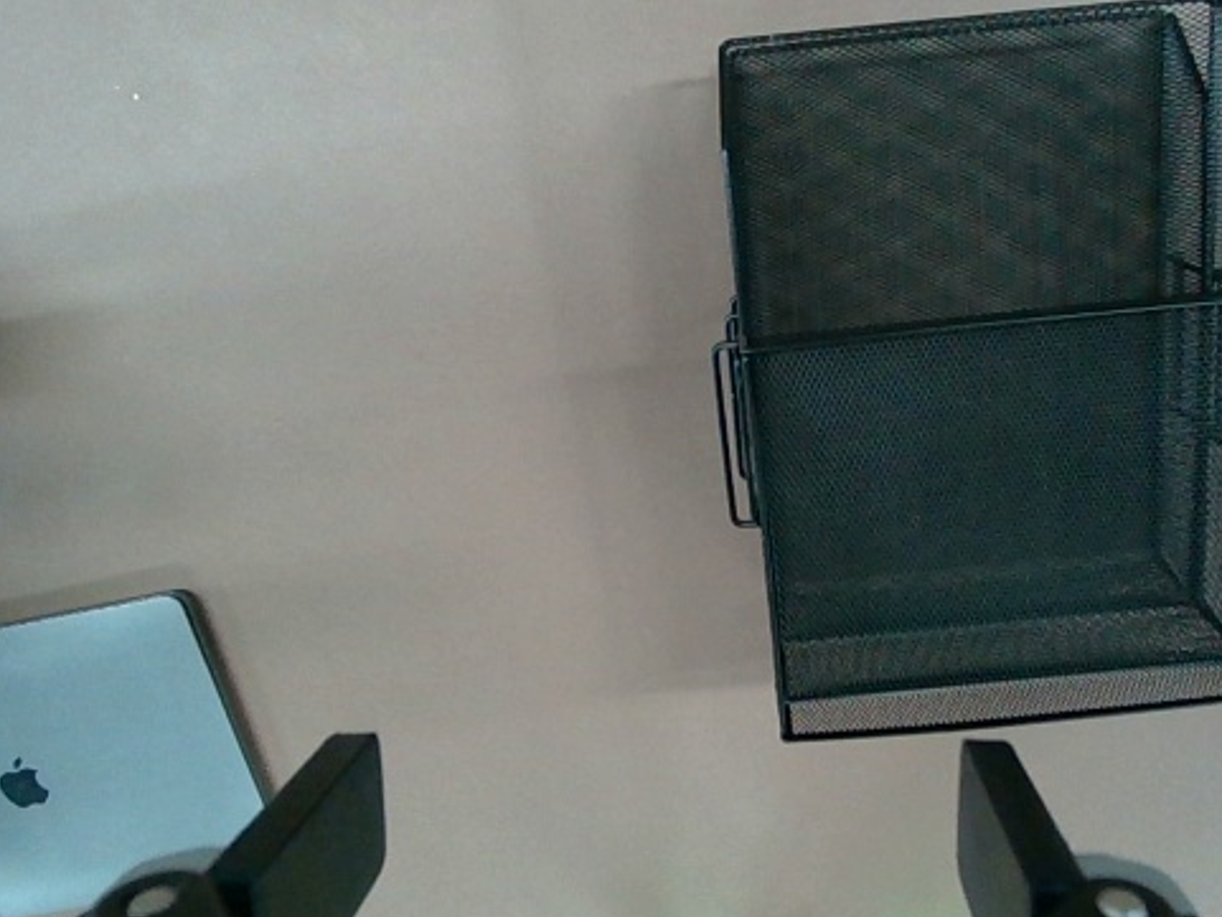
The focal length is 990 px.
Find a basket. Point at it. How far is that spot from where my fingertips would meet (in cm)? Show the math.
Where the fingertips would meet: at (680, 765), depth ≈ 16.4 cm
Basket: at (1007, 354), depth ≈ 58.1 cm
Forward = object depth − fingertip depth = 58.1 − 16.4 = 41.7 cm
Right of the fingertips ≈ 16.6 cm
Down from the fingertips ≈ -9.1 cm
Straight-line distance = √(forward² + right² + down²) = √(41.7² + 16.6² + (-9.1)²) = 45.8 cm
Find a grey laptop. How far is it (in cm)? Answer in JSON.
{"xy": [87, 753], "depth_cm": 64.6}
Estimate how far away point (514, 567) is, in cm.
62.2
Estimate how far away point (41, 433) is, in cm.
59.6
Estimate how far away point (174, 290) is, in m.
0.57
